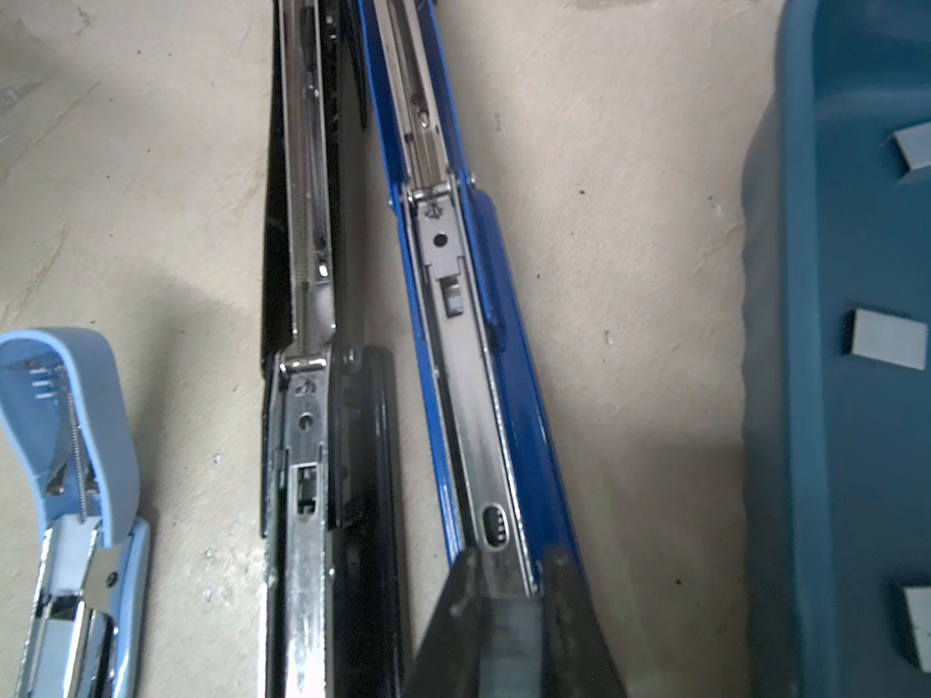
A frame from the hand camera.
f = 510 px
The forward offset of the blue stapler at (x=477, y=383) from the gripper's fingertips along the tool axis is 1.8 in.
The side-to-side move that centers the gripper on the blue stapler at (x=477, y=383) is 0.3 in to the left.
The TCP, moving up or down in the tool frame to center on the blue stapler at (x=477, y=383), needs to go 0.4 in up.
